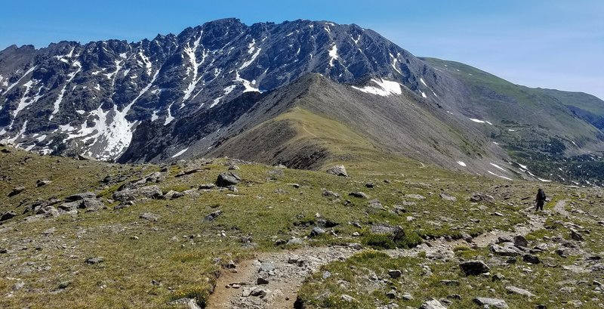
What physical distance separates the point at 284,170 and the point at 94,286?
1134 inches

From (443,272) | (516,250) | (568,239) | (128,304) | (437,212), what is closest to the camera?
(128,304)

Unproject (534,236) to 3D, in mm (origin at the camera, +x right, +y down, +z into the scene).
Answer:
(16949, 5953, 29719)

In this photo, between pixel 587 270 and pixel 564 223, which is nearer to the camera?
pixel 587 270

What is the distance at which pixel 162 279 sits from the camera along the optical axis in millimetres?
18281

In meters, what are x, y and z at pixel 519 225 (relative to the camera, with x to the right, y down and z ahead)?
(18.43, 6.00, 34.44)

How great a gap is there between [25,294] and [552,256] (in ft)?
88.2

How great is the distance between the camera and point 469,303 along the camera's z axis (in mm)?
16625

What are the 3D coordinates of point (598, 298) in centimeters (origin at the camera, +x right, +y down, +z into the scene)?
(1240, 600, 1703)

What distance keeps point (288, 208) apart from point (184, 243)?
893 cm

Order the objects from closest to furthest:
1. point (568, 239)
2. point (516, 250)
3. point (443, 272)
point (443, 272) → point (516, 250) → point (568, 239)

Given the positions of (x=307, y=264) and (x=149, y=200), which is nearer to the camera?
(x=307, y=264)

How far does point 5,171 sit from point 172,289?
50.7 m

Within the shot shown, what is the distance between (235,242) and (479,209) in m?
24.7

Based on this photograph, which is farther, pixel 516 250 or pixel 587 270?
pixel 516 250

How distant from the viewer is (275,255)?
2247 cm

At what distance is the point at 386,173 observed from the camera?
68625 mm

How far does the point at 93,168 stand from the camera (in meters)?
57.0

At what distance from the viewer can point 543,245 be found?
1051 inches

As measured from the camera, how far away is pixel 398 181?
173 ft

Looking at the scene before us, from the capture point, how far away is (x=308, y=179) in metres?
41.9

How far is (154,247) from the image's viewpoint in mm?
23188

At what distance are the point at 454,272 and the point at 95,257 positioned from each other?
60.0 feet
